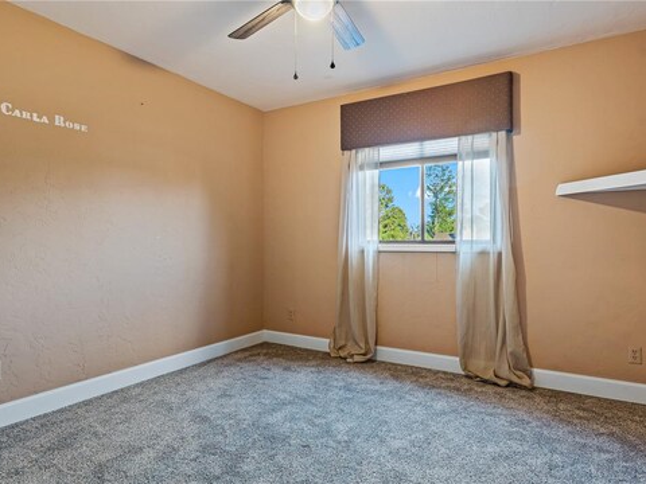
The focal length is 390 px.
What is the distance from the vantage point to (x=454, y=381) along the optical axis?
10.7 ft

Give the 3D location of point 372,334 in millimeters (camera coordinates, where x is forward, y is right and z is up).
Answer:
(3804, 472, -894)

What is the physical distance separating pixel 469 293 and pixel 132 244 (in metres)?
2.85

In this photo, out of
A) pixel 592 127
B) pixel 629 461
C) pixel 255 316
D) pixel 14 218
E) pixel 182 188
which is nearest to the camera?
pixel 629 461

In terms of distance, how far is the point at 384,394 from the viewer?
298 cm

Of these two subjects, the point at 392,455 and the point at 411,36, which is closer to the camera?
the point at 392,455

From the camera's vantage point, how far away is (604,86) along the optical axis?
292cm

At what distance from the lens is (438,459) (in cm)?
209

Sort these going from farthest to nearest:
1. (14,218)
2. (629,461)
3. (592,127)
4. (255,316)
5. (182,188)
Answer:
(255,316) → (182,188) → (592,127) → (14,218) → (629,461)

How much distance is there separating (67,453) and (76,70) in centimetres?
252

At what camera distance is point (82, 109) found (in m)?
2.84

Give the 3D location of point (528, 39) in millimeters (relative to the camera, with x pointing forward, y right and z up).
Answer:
(2938, 1517, 1500)

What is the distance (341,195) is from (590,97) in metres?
2.16

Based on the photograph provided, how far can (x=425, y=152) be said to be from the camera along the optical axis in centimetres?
367

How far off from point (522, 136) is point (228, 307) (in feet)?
10.4

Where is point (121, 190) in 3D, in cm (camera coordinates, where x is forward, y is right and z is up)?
(311, -162, 42)

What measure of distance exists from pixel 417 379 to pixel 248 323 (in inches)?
77.2

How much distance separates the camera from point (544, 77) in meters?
3.11

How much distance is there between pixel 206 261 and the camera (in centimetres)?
387

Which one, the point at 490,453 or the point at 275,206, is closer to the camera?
the point at 490,453

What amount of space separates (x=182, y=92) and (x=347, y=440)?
3.19 metres

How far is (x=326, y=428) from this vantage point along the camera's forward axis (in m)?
2.42
